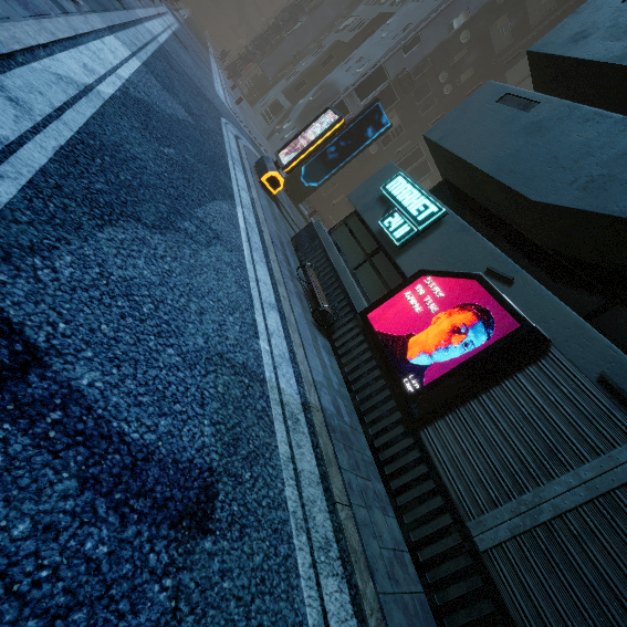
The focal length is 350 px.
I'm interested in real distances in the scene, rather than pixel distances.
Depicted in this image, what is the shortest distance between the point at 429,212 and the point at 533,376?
4.05 m

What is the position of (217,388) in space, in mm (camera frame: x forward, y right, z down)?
(3351, -893, 705)

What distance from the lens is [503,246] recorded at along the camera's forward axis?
7546mm

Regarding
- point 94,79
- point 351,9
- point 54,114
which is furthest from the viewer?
point 351,9

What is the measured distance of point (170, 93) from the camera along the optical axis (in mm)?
9294

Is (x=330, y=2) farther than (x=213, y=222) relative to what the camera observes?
Yes

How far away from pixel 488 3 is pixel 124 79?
24.1 metres

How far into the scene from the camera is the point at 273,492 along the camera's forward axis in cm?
310

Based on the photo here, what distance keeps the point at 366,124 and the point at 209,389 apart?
15.3 metres

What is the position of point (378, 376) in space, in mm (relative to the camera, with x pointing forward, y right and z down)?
(6027, 1131, 1084)

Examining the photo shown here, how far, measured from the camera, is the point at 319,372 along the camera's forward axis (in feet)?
18.6

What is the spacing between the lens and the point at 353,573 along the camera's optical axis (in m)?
3.32

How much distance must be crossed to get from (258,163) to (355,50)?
18.1 meters

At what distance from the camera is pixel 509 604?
141 inches

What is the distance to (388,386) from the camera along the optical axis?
581cm

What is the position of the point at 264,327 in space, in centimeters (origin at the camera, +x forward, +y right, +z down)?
(510, -69, 21)

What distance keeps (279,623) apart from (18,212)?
343cm

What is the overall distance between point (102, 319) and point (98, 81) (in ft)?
16.4

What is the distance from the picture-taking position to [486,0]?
20.5 meters

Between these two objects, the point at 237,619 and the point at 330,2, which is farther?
the point at 330,2

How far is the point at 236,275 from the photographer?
5.41 meters

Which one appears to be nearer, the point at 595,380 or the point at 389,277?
the point at 595,380

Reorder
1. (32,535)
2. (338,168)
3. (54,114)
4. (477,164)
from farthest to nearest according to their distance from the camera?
(338,168), (477,164), (54,114), (32,535)
